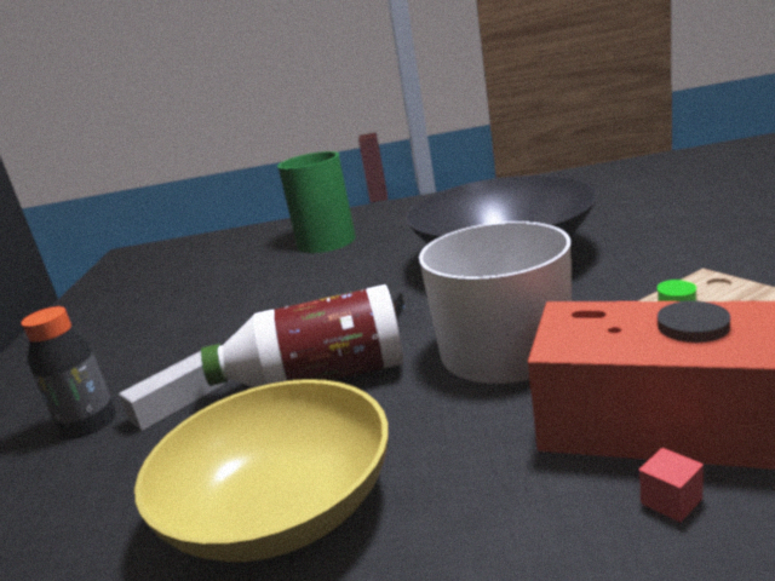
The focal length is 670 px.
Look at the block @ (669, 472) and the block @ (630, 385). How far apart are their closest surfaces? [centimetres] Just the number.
1.7

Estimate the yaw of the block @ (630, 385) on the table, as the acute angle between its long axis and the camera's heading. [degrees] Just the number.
66

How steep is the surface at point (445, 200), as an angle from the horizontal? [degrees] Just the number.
60

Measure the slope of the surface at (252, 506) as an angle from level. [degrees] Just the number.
0

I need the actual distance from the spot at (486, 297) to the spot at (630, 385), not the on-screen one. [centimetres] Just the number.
11.7

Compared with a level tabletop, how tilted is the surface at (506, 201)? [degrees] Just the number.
50

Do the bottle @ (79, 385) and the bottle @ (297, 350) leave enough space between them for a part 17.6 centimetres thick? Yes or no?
No

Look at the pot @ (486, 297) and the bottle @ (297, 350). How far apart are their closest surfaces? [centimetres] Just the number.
2.7

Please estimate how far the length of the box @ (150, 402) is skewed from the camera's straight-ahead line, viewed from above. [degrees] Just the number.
49

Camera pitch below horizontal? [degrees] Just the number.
23

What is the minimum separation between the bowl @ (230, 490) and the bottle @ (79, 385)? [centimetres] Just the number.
12.3

